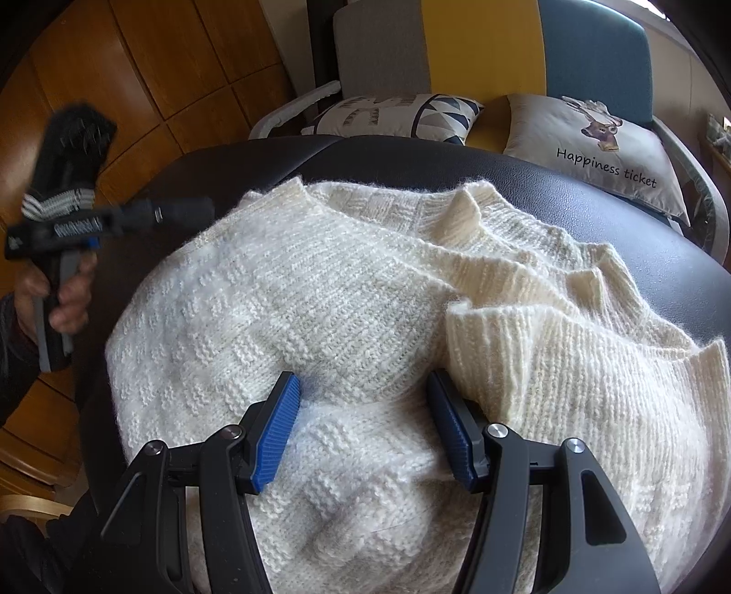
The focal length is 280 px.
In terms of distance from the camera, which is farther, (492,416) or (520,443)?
(492,416)

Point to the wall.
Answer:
[160,69]

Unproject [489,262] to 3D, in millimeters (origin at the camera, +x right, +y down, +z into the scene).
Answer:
(69, -22, 139)

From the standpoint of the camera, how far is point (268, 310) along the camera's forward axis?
0.15m

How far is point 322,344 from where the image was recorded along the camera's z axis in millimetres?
131

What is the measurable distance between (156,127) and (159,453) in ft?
4.26

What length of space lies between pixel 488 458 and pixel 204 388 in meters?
0.13

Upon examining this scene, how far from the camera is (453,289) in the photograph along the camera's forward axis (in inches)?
5.37

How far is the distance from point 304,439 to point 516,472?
80 millimetres

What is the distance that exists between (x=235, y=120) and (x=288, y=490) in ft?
4.94

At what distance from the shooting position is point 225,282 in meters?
0.16

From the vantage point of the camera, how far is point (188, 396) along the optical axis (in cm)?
12.5

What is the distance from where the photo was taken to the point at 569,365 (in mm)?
97

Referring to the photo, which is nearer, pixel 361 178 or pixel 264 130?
pixel 361 178

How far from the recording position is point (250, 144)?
509 millimetres

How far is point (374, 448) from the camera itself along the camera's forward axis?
9.7cm

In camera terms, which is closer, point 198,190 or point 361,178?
point 361,178

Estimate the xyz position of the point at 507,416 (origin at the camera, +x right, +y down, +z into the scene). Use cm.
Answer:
(5.3, 4.1, 8.6)
